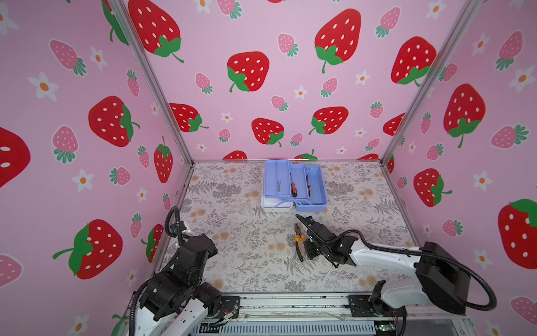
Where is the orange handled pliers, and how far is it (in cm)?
(309, 186), 110.8 cm
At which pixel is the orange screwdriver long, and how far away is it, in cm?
(294, 188), 99.9 cm
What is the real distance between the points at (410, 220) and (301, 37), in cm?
99.2
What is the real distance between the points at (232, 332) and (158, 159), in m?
0.787
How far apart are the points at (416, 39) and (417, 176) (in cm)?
58.0
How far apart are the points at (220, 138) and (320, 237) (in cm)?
80.3
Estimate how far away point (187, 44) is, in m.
0.811
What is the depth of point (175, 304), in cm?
44.8
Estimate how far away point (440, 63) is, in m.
0.826
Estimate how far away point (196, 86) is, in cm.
92.9
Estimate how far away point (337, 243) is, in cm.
65.3
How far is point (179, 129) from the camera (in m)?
1.095
